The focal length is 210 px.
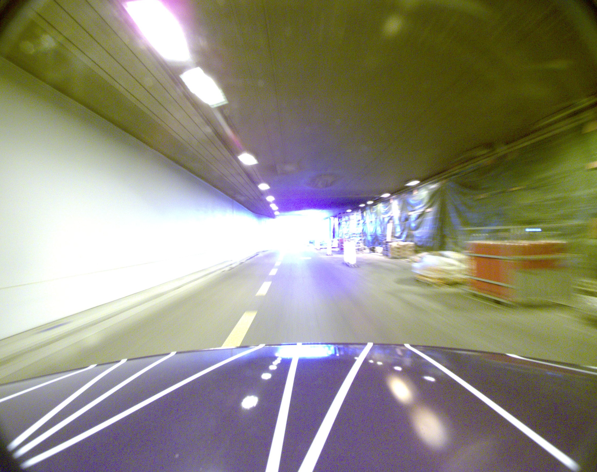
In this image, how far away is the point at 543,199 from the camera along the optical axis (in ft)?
20.1

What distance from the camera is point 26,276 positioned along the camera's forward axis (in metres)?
3.49

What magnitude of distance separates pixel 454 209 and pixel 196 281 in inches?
451

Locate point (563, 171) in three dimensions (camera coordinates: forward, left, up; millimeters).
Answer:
(5659, -7106, 1794)

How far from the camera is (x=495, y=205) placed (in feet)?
24.9

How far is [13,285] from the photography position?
3325mm

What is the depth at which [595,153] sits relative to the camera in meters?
5.05

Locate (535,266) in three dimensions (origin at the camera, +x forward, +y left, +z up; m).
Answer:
(3.79, -4.27, -0.52)

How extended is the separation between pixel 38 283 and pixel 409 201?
15307 mm

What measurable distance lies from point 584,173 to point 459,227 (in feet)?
13.6

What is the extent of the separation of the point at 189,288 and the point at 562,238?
11.2m

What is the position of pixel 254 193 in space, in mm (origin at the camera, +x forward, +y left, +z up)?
(12992, 2785, 2759)

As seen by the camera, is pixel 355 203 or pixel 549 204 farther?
pixel 355 203

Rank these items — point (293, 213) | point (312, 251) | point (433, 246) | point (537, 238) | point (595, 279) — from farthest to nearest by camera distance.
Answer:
point (293, 213)
point (312, 251)
point (433, 246)
point (537, 238)
point (595, 279)

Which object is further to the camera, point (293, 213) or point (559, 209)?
point (293, 213)

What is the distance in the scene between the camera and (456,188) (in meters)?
9.44

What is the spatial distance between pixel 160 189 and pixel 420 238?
41.6ft

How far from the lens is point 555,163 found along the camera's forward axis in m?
5.86

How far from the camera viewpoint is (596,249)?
5.02 metres

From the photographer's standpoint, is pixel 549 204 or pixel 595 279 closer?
pixel 595 279

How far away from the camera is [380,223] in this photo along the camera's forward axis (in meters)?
17.5

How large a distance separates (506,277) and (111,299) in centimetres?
853

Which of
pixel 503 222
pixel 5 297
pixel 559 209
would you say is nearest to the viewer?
pixel 5 297
